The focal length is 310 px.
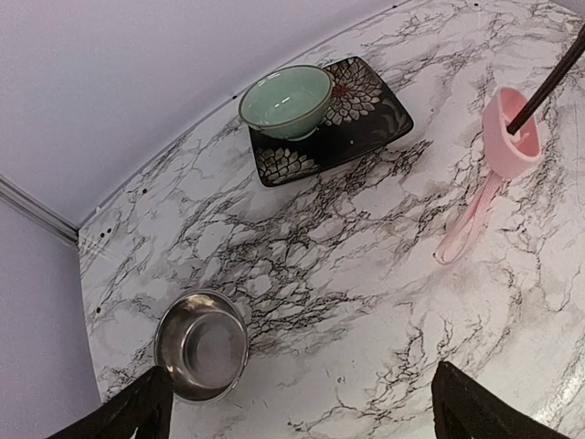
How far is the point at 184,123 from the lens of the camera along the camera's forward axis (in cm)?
53.7

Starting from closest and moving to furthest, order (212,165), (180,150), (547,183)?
1. (547,183)
2. (212,165)
3. (180,150)

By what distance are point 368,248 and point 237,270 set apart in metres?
0.148

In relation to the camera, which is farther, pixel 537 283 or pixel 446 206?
pixel 446 206

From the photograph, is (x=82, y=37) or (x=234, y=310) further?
(x=82, y=37)

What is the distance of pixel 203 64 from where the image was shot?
480 millimetres

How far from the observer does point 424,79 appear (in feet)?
1.273

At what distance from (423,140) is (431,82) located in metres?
0.116

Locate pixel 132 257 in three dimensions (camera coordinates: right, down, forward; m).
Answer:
(-0.249, 0.048, 0.417)

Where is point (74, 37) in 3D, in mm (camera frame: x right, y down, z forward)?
(-349, -292, 330)

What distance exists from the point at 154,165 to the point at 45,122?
8.85 inches

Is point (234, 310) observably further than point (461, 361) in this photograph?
Yes

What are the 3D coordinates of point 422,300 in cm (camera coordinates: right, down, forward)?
(11.3, 6.8, 26.0)

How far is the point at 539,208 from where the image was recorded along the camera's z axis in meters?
0.252

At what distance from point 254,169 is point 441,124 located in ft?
0.822

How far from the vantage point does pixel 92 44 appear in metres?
0.355

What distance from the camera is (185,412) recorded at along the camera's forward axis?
280 mm

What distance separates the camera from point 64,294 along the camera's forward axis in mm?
433

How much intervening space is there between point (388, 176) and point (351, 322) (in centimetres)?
16.4

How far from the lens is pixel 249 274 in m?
0.334

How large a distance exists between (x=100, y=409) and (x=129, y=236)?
0.438 meters

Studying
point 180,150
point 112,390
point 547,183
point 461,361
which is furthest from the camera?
point 180,150

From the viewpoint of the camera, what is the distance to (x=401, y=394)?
227mm
